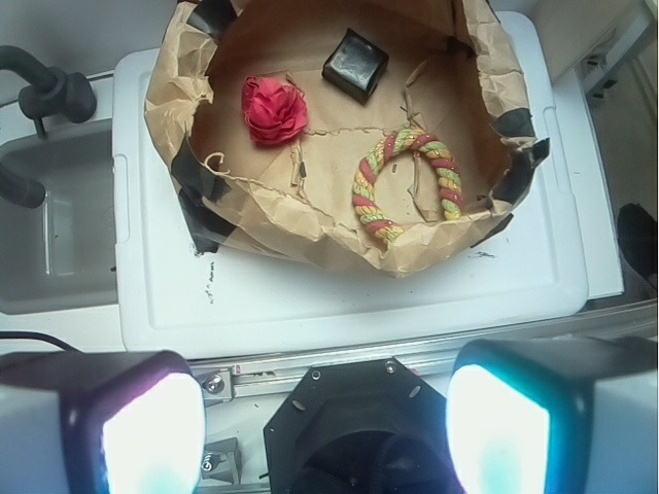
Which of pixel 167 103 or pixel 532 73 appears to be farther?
pixel 532 73

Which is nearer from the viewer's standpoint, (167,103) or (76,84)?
(167,103)

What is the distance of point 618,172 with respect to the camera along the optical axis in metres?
0.297

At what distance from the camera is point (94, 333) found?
0.298 meters

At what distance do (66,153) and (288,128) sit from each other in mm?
224

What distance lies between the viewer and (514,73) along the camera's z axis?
0.641ft

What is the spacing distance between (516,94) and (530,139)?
1.29 inches

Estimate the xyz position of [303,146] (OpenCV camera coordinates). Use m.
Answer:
(-0.009, -0.093, 0.299)

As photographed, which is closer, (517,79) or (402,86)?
(517,79)

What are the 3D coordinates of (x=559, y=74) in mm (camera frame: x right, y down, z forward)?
(222, -160, 283)

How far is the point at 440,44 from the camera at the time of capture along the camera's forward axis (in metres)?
0.290

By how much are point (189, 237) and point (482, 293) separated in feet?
0.858

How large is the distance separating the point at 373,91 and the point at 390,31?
5.6 cm

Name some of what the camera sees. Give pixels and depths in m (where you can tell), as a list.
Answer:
- black hexagonal base plate (356, 412)
- silver metal rail (432, 355): 0.287 m
- ball (275, 108): 0.261 m
- white plastic counter (308, 304): 0.293 m

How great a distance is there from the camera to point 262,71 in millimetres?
306

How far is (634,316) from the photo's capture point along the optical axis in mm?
283

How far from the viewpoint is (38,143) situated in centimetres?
31.8

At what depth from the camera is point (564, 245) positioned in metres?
0.291
